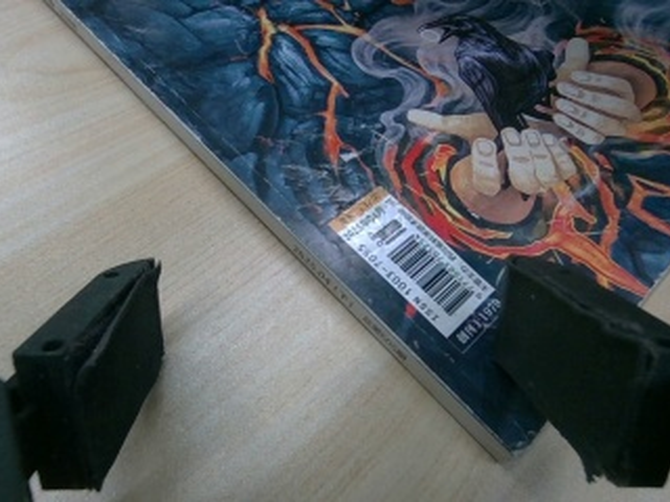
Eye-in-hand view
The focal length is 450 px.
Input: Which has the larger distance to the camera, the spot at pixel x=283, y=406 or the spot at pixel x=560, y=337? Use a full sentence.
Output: For the spot at pixel x=283, y=406 versus the spot at pixel x=560, y=337, the deeper object is the spot at pixel x=283, y=406.
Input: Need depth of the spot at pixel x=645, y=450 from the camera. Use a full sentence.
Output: The image puts the spot at pixel x=645, y=450 at a depth of 6.6 cm.
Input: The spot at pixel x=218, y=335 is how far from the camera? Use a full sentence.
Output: The z-distance from the camera to the spot at pixel x=218, y=335 is 10.5 cm.
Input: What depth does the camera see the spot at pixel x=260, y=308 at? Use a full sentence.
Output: In this image, the depth of the spot at pixel x=260, y=308 is roughly 11.0 cm.
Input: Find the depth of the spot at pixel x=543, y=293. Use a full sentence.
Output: The camera is separated from the spot at pixel x=543, y=293 by 8.1 cm.
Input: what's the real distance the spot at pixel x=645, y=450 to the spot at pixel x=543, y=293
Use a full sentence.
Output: The segment joining the spot at pixel x=645, y=450 and the spot at pixel x=543, y=293 has a length of 2.6 cm.
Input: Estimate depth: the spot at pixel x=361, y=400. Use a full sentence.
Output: In this image, the depth of the spot at pixel x=361, y=400 is roughly 10.3 cm.
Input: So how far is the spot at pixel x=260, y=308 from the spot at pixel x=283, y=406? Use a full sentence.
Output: Between the spot at pixel x=260, y=308 and the spot at pixel x=283, y=406, the distance is 2.4 cm.
